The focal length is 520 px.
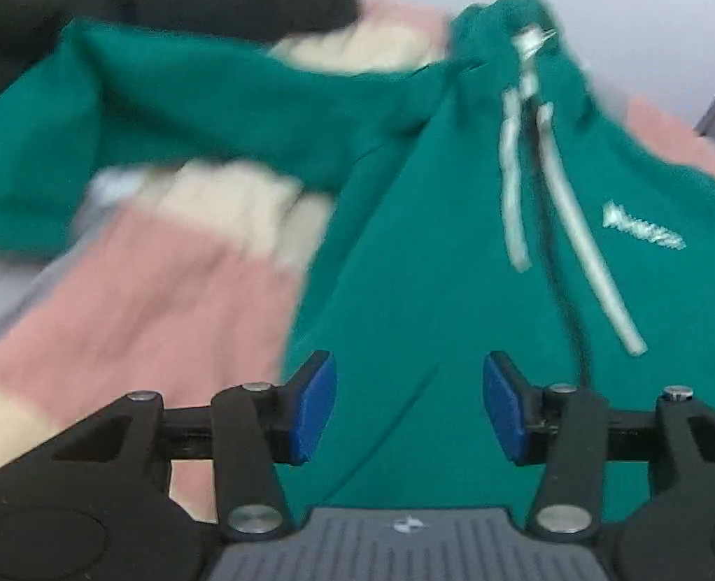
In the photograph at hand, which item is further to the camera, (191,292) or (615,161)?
(615,161)

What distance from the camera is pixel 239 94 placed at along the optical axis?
1.348 ft

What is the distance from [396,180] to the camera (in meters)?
0.42

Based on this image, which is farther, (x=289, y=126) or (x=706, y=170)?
(x=706, y=170)

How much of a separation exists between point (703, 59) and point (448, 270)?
6.817ft

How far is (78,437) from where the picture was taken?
0.279ft

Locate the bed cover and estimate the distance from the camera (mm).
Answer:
[133,307], 333 mm

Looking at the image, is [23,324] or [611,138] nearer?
[23,324]

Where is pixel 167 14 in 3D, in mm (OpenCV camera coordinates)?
(-215, -293, 485)

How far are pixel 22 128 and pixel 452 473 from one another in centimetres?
38.3

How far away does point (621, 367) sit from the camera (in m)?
0.41

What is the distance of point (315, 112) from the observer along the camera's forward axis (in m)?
0.43

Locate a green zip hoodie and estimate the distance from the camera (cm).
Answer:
(483, 251), 44.4 cm

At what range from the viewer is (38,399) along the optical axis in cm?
27.4

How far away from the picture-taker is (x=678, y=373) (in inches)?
16.64

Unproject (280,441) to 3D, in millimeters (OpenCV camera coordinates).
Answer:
(-16, 31, 103)

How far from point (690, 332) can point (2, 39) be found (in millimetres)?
708

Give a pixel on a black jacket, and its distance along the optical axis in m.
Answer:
(28,6), 0.340 m

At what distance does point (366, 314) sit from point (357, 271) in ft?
0.10

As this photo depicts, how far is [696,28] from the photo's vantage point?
5.171 feet
